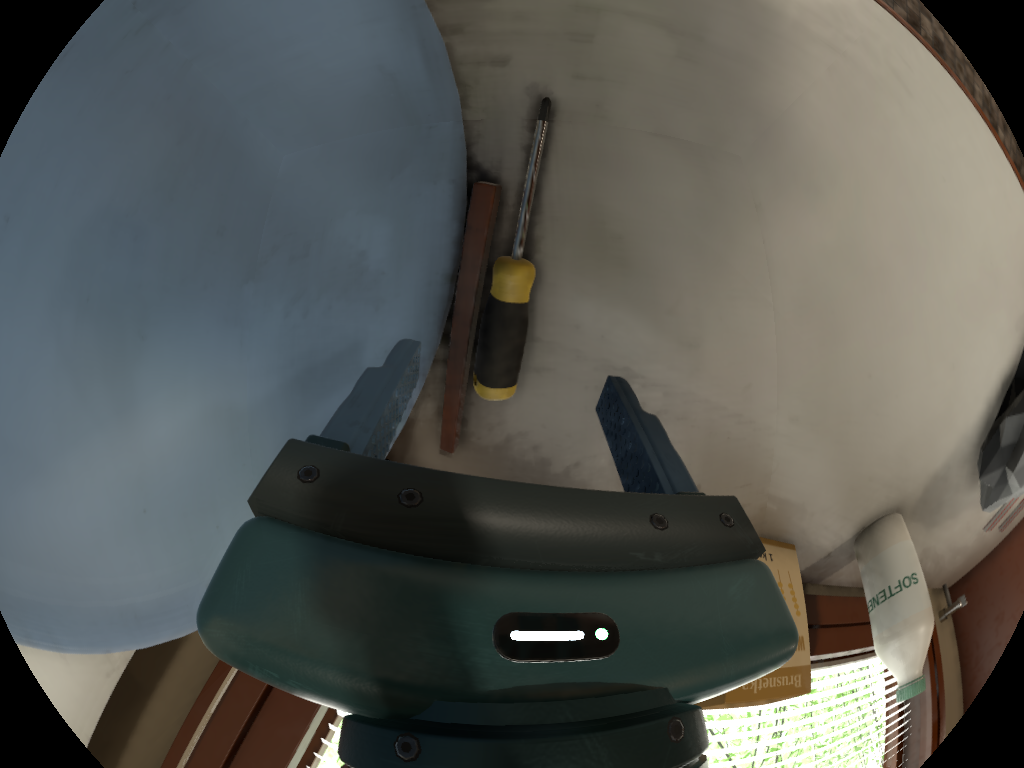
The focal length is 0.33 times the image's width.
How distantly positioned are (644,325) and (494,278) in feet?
0.334

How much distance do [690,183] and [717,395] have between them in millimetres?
149

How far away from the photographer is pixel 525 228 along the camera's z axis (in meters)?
0.184

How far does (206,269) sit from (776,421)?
34.6 cm

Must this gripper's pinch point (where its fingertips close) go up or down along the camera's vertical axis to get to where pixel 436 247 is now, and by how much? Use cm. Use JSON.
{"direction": "up", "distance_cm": 7.3}

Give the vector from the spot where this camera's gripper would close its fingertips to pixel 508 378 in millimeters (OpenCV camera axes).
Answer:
(-3, 0, 76)

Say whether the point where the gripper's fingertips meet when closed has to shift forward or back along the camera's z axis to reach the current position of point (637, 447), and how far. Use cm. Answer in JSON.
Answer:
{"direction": "back", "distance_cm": 4.0}

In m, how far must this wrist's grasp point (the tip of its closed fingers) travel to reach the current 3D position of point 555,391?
0.112

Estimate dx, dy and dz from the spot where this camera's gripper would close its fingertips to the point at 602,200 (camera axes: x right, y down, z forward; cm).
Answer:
(5.2, -10.4, 2.0)

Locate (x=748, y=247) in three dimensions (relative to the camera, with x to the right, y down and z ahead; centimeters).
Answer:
(14.3, -8.2, 15.7)

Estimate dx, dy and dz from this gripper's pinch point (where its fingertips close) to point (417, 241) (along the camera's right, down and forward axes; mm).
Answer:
(-50, -71, 7)

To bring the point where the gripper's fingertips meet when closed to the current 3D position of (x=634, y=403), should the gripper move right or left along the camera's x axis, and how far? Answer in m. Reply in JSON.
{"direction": "right", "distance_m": 0.050}

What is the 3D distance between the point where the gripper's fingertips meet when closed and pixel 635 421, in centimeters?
5.8

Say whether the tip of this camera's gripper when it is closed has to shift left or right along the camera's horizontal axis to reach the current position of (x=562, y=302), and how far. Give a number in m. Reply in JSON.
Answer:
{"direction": "right", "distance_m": 0.033}

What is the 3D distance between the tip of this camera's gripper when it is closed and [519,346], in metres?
0.068

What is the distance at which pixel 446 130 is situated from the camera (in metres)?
0.135

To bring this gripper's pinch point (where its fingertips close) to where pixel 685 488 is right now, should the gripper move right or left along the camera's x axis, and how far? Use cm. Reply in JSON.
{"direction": "right", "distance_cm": 5.3}

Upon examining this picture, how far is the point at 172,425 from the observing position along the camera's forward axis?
0.079 m

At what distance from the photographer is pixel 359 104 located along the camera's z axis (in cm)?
8.8

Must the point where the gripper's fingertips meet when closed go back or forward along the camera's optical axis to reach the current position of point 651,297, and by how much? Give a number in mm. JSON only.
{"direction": "forward", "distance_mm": 44}
